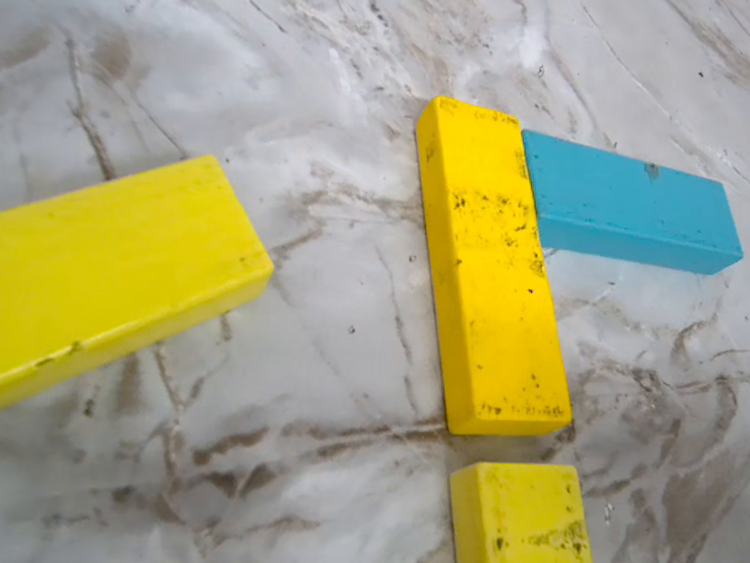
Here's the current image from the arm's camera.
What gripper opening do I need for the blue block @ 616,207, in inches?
Just about 1.3 inches.
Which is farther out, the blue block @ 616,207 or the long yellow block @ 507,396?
That would be the blue block.
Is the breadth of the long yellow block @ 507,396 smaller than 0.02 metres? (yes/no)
No
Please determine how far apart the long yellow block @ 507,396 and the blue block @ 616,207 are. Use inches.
Straight line: 3.1 inches.
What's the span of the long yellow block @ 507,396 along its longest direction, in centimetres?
Maybe 9.0 centimetres.
